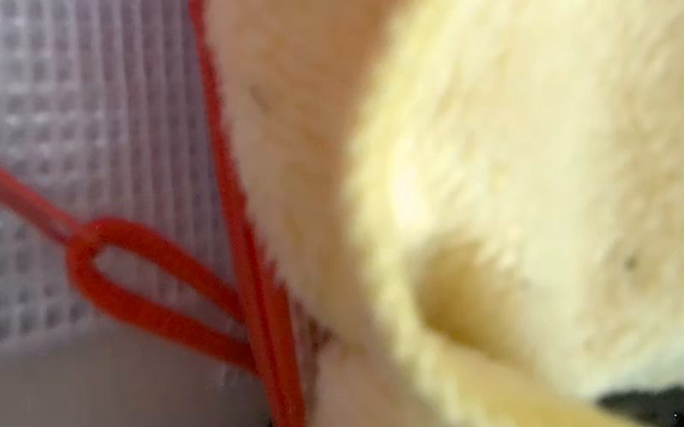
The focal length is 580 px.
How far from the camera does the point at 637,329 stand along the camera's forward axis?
6.1 cm

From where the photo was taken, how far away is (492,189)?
0.175ft

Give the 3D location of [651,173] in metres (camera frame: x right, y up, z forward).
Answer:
(0.029, 0.004, 0.057)

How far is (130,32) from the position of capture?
6.8 centimetres

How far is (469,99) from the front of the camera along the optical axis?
0.050 meters

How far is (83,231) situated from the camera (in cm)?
7.1

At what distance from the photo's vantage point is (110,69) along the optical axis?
6.7cm

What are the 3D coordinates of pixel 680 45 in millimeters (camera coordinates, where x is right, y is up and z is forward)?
(31, 15, 54)

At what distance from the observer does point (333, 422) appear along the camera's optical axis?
0.066 metres

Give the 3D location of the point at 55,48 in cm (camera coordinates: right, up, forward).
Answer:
(-3.3, 1.8, 6.2)

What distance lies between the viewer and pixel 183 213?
81mm

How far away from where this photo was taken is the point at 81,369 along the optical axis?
7.6 cm
